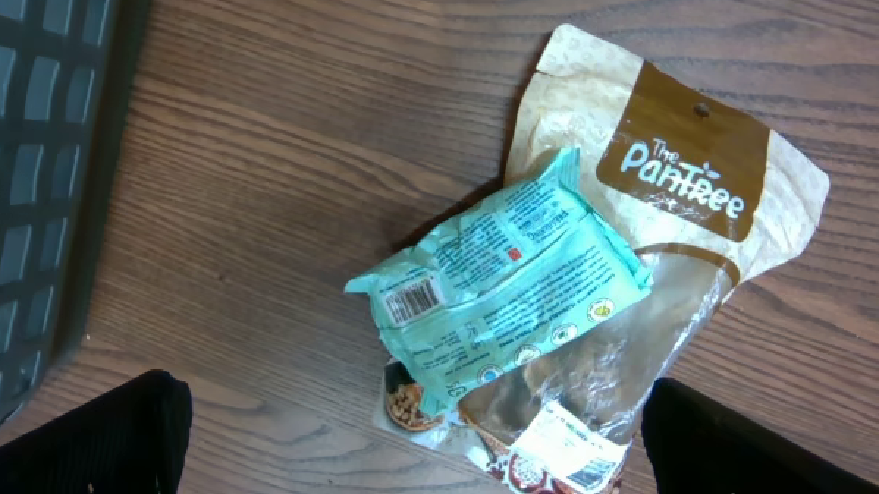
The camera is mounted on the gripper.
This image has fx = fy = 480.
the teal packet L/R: right
